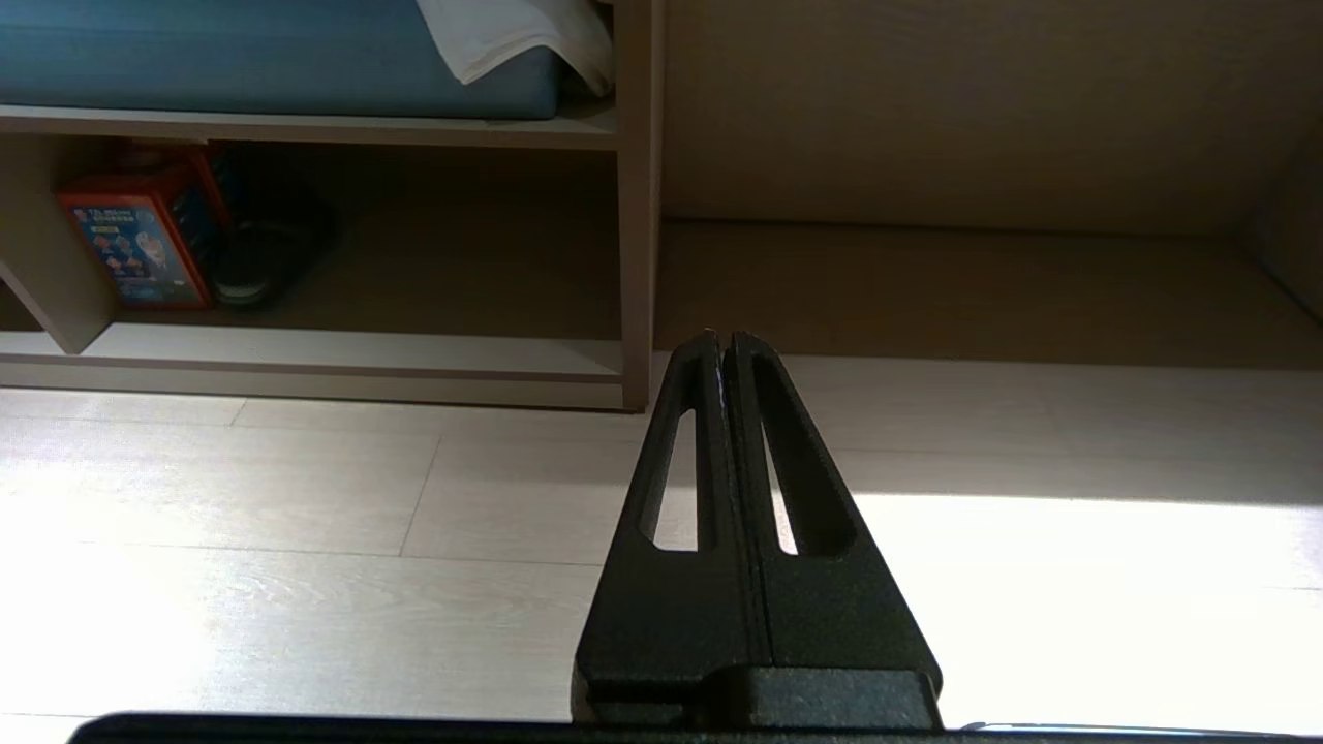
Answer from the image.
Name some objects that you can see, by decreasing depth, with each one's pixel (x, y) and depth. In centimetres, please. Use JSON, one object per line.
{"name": "wooden shelf", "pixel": [835, 289], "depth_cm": 119.5}
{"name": "wooden shelf", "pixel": [424, 264], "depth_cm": 111.1}
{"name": "black round object", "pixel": [267, 251], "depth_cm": 101.8}
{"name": "wooden shelf", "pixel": [465, 357], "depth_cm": 95.7}
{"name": "red box", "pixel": [155, 235], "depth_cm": 92.2}
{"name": "wooden shelf", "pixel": [580, 126], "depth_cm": 70.4}
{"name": "blue cushion", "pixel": [346, 57], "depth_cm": 67.1}

